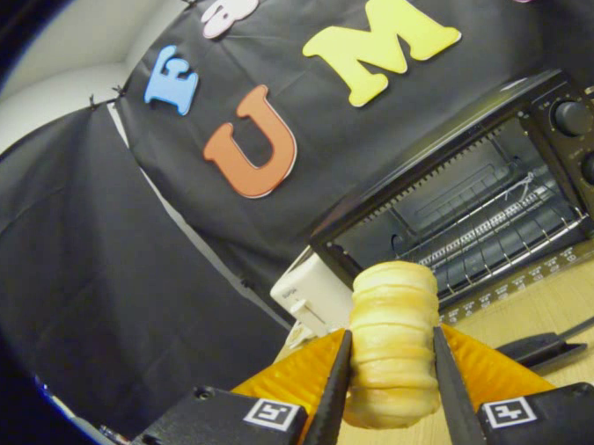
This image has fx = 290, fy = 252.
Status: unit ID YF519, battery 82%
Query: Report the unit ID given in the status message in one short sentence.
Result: The unit ID is YF519.
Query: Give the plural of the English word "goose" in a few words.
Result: the plural is geese
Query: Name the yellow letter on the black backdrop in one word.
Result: M
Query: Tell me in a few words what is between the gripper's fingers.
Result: a pale, ridged bread roll
Query: Compared to the white appliance at pixel column 311, row 295, how much farther from the lens is the surface at column 236, row 43? No need to be exact. Say it as you would aloud.
Result: Three hundred eighty-five millimetres
Query: Less than 260 millimetres between the lens and the spot at pixel column 542, row 349? (Y/N)
Result: Y
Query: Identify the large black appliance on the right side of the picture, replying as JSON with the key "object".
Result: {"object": "toaster oven"}
